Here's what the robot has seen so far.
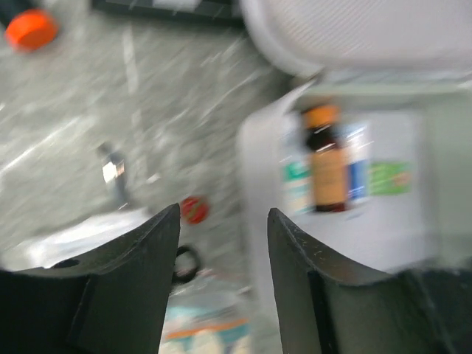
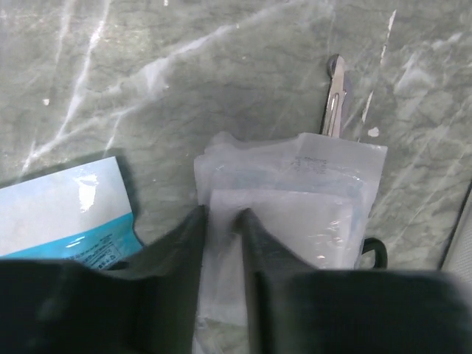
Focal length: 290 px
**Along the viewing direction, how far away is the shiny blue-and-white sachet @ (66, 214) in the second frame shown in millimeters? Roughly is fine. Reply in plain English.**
Somewhere near 125 mm.

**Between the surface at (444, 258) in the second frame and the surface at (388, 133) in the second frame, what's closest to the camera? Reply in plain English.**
Should be the surface at (388, 133) in the second frame.

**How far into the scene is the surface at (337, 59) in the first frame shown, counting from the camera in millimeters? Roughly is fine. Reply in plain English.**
Close to 206 mm.

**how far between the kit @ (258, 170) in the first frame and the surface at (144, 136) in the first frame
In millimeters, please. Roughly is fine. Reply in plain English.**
Somewhere around 106 mm.

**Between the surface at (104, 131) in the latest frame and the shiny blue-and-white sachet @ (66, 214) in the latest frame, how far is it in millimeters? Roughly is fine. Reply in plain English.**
Roughly 40 mm.

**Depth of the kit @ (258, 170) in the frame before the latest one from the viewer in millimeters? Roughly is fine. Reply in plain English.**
Somewhere near 239 mm.

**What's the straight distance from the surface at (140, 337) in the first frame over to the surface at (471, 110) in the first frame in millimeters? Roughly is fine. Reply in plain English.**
~372 mm

